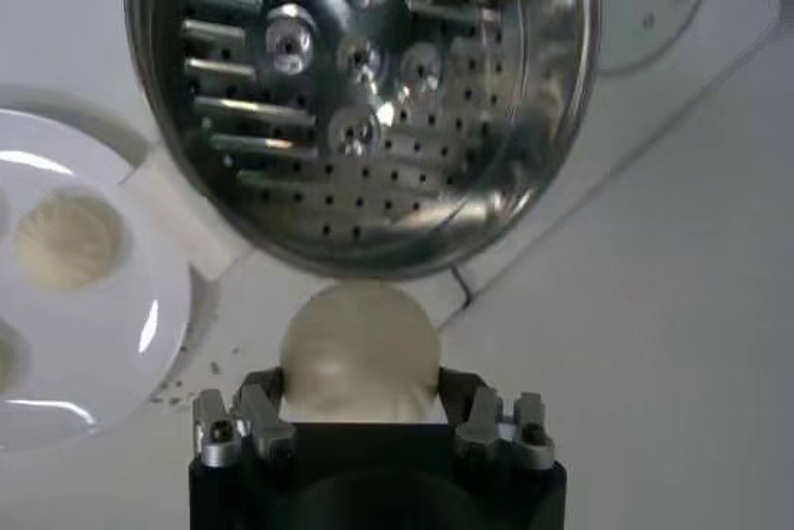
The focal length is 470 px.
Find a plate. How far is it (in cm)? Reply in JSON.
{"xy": [95, 336], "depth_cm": 47.0}
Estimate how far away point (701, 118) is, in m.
0.624
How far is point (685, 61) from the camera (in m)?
0.606
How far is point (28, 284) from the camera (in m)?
0.442
